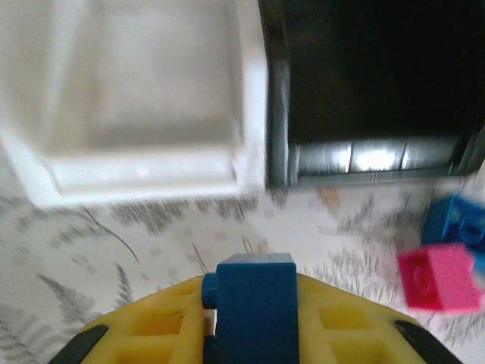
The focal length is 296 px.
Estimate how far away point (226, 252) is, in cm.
17.5
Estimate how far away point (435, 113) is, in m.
0.179
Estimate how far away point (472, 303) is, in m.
0.140
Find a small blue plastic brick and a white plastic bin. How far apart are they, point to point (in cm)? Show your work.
Small blue plastic brick: at (255, 292), depth: about 6.8 cm
White plastic bin: at (144, 173), depth: about 14.9 cm
Gap across the image: about 6.1 cm
Depth gap = 14.9 - 6.8 = 8.1 cm
Total distance = sqrt(gap across the image^2 + depth gap^2) = sqrt(6.1^2 + 8.1^2) = 10.1 cm
